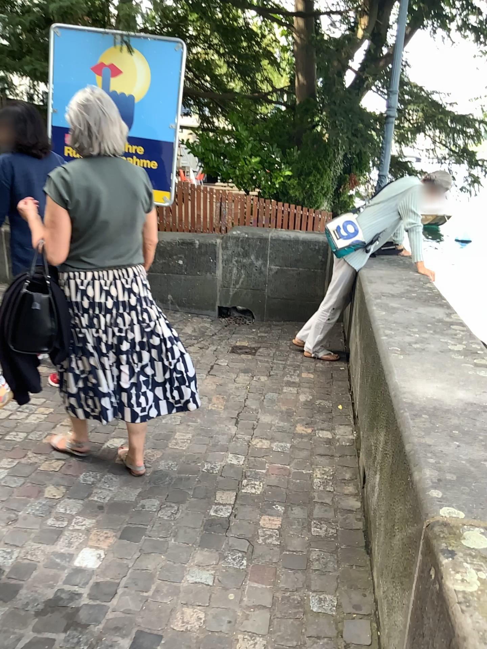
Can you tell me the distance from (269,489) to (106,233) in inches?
52.0

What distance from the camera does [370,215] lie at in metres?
3.69

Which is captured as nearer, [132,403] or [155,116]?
[132,403]

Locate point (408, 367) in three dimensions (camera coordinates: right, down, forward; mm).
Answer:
(619, 188, 2020)

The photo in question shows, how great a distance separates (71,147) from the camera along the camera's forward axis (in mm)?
2111

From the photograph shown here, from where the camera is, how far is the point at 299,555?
2025 millimetres

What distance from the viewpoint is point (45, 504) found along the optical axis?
2244 millimetres

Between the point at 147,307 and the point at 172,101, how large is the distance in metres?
2.47

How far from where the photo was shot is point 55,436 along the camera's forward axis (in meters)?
2.76

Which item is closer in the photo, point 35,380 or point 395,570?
point 395,570

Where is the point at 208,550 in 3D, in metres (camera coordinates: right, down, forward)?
(-0.13, 0.88, 2.03)

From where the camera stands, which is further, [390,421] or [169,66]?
[169,66]

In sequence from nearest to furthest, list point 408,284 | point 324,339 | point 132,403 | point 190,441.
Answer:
point 132,403 < point 190,441 < point 408,284 < point 324,339

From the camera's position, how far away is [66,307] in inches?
84.2

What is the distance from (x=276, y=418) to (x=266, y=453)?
0.41 m

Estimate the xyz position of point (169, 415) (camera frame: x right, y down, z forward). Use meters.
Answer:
(-0.40, 0.55, 3.01)

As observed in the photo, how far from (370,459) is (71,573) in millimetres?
1258

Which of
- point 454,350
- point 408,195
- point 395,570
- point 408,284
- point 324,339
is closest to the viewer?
point 395,570

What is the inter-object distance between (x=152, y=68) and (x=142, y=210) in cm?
250

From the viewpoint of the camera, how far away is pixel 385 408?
7.50ft

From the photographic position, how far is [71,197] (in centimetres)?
205

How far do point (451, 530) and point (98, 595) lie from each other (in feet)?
4.02

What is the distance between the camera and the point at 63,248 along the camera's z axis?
2.09m
